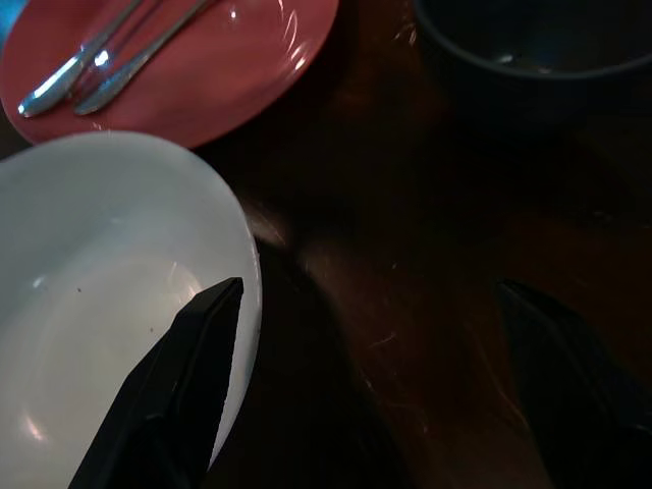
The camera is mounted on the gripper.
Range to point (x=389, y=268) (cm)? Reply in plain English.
Point (x=389, y=268) sits about 16.4 centimetres away.
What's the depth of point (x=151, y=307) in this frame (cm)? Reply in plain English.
Around 17.7 centimetres.
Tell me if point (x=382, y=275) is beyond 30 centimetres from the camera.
Nope.
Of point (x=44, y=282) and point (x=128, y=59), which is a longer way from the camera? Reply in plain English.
Point (x=128, y=59) is the more distant one.
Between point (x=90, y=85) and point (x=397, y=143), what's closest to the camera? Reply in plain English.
That would be point (x=397, y=143).
